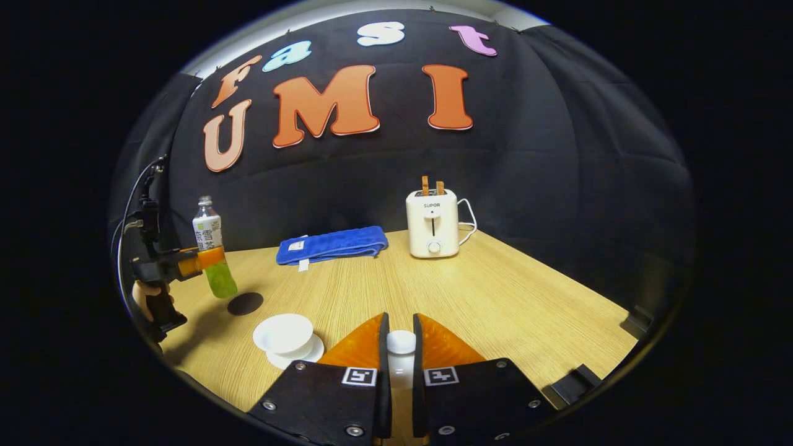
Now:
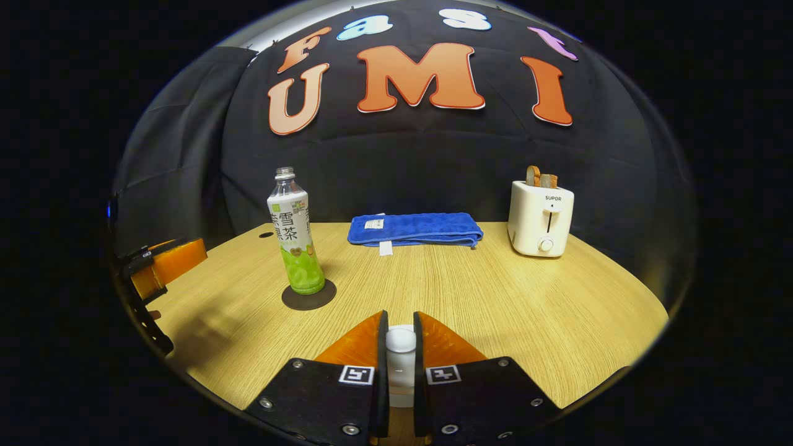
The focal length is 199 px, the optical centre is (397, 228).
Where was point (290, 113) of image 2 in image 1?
[221, 150]
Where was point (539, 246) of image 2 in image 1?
[428, 249]
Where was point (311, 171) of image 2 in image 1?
[243, 205]
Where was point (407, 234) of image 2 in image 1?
[320, 251]
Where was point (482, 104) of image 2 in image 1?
[376, 125]
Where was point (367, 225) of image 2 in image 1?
[290, 247]
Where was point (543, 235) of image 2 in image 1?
[430, 239]
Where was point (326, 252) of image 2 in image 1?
[260, 273]
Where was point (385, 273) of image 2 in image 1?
[298, 285]
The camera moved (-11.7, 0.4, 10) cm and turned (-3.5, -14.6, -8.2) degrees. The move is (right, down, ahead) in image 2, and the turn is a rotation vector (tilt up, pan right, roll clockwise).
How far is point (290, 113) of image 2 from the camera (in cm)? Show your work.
In image 1: (221, 150)
Lens distortion: too large to triangulate
Estimated depth ≈ 55.5 cm
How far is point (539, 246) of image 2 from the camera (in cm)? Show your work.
In image 1: (428, 249)
Lens distortion: too large to triangulate
Estimated depth ≈ 35.3 cm
